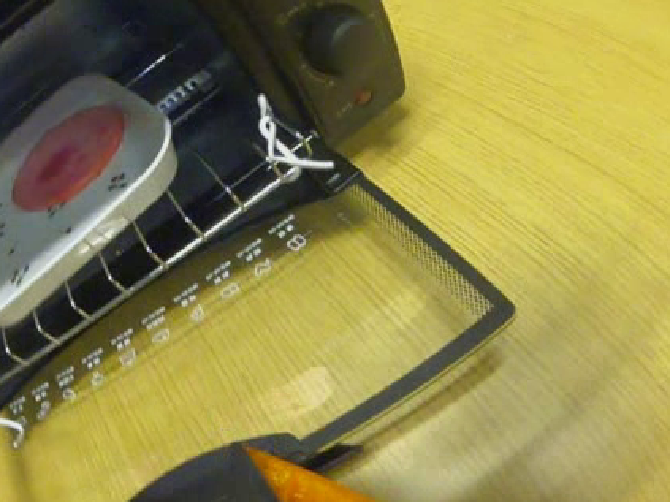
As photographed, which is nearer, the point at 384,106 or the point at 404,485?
the point at 404,485

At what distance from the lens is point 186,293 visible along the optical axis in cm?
27.1

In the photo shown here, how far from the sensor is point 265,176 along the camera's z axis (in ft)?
0.76

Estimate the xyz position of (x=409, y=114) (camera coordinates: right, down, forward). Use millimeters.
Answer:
(49, -89, 300)

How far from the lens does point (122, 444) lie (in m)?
0.23

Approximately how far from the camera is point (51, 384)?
256mm

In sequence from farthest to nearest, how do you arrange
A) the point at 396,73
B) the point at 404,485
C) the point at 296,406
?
the point at 396,73
the point at 296,406
the point at 404,485

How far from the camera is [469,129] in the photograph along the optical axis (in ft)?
0.93

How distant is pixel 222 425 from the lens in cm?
22.4

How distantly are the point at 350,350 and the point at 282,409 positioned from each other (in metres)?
0.04

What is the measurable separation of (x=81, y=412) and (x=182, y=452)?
2.73 inches

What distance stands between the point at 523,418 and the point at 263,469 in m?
0.12

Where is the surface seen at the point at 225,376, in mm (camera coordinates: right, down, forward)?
(-50, 69, 239)

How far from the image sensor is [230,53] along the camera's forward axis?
0.21 metres

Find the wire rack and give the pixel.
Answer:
(129, 257)

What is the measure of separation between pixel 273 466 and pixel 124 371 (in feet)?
0.49

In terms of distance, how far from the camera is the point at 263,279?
26.4 centimetres

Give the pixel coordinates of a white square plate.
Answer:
[53, 201]

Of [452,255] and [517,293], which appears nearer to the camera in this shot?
[452,255]
